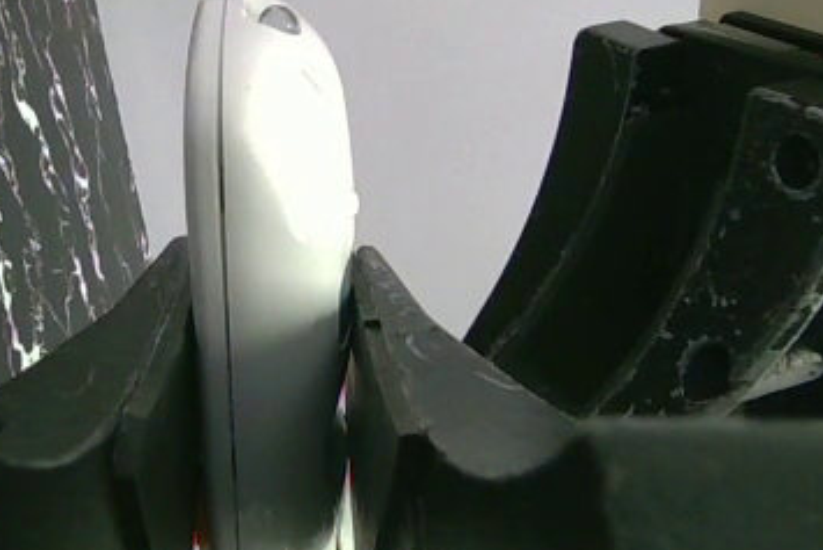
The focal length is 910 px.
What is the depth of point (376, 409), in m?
0.091
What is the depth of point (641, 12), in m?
0.734
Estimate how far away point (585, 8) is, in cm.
74.0
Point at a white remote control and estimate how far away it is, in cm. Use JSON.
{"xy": [265, 163], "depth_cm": 9.9}
